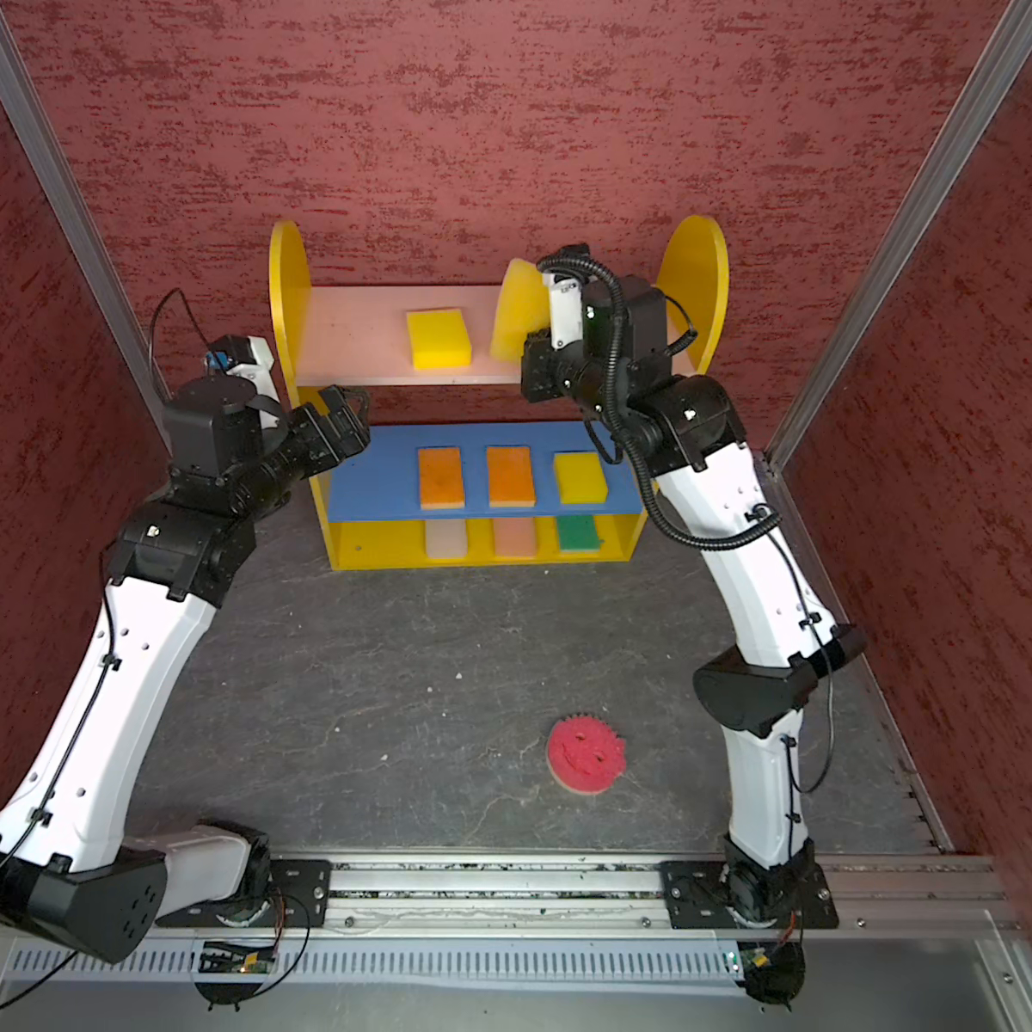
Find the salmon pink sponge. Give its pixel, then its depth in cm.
(514, 537), 105.9 cm
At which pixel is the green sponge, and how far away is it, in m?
(577, 531), 1.079 m
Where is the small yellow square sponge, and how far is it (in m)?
(582, 482), 0.962 m
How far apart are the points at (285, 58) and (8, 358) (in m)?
0.507
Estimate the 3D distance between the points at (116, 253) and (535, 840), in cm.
104.3
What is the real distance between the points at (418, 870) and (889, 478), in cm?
90.2
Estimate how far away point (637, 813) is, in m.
0.816
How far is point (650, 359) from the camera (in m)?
0.522
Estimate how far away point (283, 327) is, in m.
0.700
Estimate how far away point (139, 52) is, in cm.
75.5
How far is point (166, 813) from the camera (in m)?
0.819
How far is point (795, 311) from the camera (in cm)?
103.9
